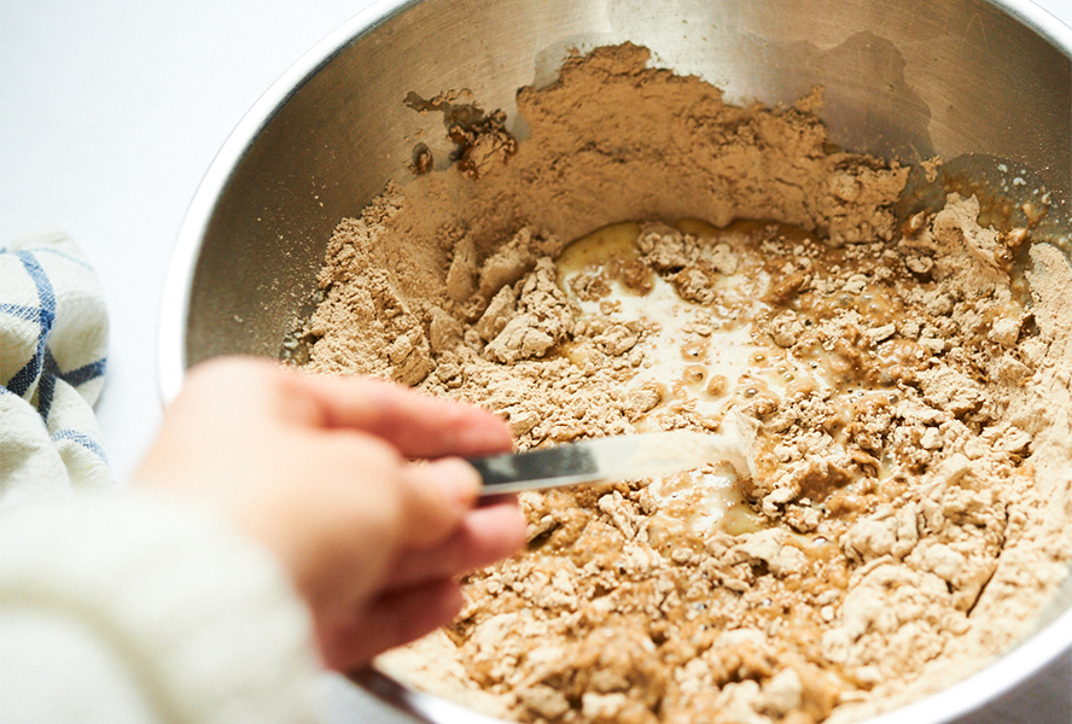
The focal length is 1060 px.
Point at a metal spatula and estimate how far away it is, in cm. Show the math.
Location: (607, 459)
Endpoints: (482, 473), (740, 444)
Span in pixels = √((740 - 482)² + (473 - 444)²) = 260 px
Actual span ≈ 9.5 cm
Distance = focal length × actual span / span in pixels = 1060 × 9.5 / 260 = 38.7 cm
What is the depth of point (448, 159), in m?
0.522
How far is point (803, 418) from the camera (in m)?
0.460
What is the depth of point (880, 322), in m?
0.486
